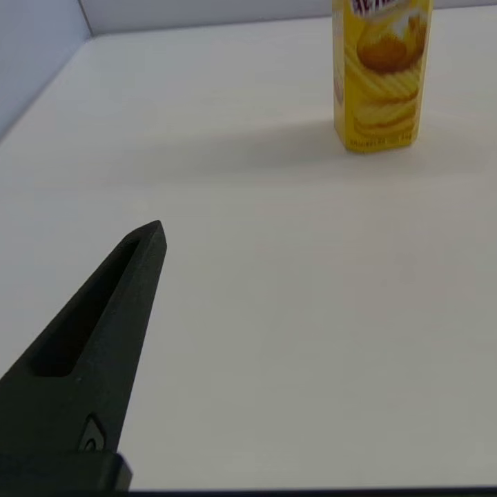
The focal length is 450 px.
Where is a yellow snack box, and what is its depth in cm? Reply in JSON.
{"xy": [379, 26], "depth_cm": 28.4}
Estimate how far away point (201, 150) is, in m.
0.373
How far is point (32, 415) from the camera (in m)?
0.065
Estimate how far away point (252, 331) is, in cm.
24.1
